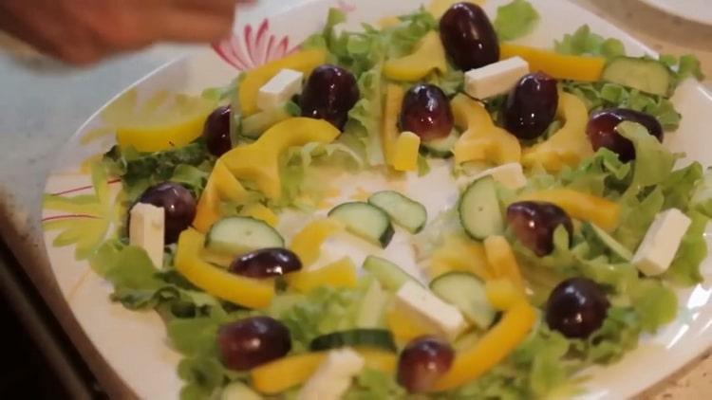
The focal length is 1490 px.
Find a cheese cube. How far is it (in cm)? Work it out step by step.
Location: (430, 310)
Edge pixels: (398, 290), (463, 330)
Span in pixels = sqrt((463 - 398)**2 + (330 - 290)**2) = 76 px
Physical span ~ 2.8 cm
Distance from the camera = focal length * physical span / span in pixels = 1490 * 2.8 / 76 = 54.9 cm
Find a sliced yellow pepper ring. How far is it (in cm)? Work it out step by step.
Location: (307, 368)
Edge pixels: (252, 377), (394, 354)
Span in pixels = sqrt((394 - 252)**2 + (377 - 354)**2) = 144 px
Physical span ~ 5.2 cm
Distance from the camera = focal length * physical span / span in pixels = 1490 * 5.2 / 144 = 53.8 cm
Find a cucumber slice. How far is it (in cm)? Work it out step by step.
Location: (355, 339)
Edge pixels: (309, 343), (392, 337)
Span in pixels = sqrt((392 - 309)**2 + (343 - 337)**2) = 83 px
Physical span ~ 3.0 cm
Distance from the camera = focal length * physical span / span in pixels = 1490 * 3.0 / 83 = 53.9 cm
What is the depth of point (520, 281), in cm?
57.6
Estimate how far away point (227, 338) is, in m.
0.539
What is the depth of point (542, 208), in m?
0.583
